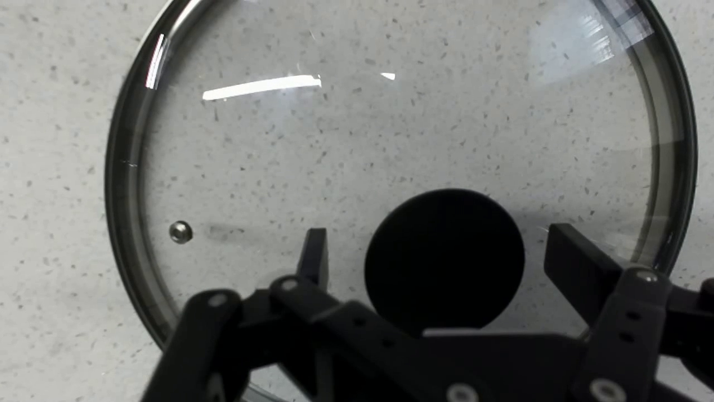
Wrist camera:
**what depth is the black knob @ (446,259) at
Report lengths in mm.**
142

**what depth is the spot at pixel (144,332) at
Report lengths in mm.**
213

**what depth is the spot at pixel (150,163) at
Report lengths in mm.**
189

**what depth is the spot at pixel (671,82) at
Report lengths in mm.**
197

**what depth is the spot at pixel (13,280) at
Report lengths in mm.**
200

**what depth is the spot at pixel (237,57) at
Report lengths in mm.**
181

